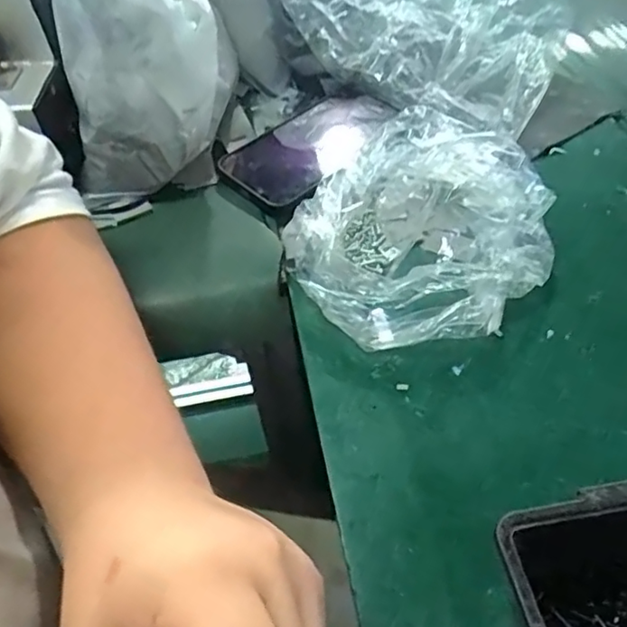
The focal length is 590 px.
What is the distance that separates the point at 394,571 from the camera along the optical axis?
27.3 centimetres

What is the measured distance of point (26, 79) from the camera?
0.412 m

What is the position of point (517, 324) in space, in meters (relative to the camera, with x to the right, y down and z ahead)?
(0.121, 0.007, 0.352)

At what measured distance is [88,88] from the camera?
380mm

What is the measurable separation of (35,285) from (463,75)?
15.99 inches

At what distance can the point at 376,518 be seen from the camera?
0.952 ft

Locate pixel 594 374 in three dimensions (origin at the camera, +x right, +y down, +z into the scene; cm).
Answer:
(15.6, 3.4, 32.8)

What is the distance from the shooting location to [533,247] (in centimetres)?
37.1

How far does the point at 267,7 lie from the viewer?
0.496 meters

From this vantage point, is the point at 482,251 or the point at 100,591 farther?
the point at 482,251

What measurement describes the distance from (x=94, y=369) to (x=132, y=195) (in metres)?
0.186

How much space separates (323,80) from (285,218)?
16.3cm

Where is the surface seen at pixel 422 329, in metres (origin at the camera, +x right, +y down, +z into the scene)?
(0.063, 0.009, 0.345)

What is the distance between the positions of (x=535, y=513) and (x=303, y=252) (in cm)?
21.3

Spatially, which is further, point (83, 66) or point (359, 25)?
point (359, 25)

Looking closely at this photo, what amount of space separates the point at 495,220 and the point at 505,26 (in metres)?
0.280

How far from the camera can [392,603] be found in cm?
26.5

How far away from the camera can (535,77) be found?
1.690ft

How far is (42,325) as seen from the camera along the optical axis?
0.276m

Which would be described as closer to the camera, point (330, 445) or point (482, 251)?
point (330, 445)

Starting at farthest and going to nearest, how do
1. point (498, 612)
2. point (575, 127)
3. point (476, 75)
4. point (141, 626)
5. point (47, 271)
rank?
point (476, 75), point (575, 127), point (47, 271), point (498, 612), point (141, 626)

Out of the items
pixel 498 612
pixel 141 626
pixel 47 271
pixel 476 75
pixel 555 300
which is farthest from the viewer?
pixel 476 75

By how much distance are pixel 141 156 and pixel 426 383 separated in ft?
0.795
